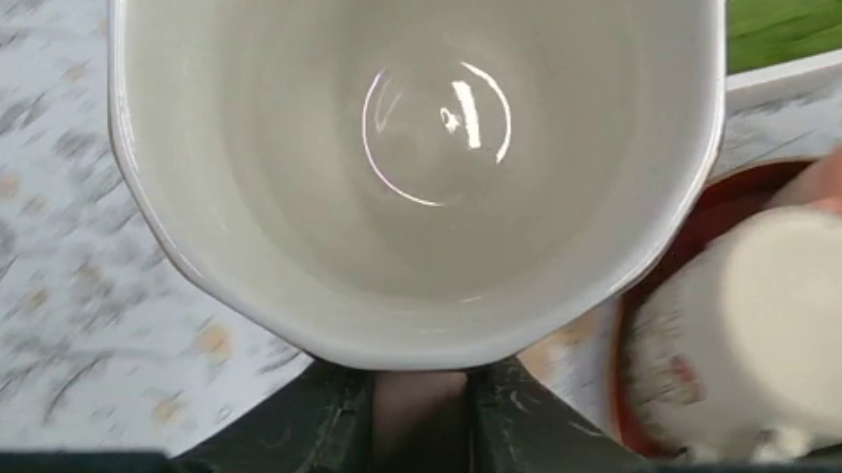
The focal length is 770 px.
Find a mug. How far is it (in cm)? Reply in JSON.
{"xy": [414, 36], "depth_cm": 13.3}
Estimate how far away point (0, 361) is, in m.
0.375
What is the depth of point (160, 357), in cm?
38.7
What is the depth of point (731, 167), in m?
0.481
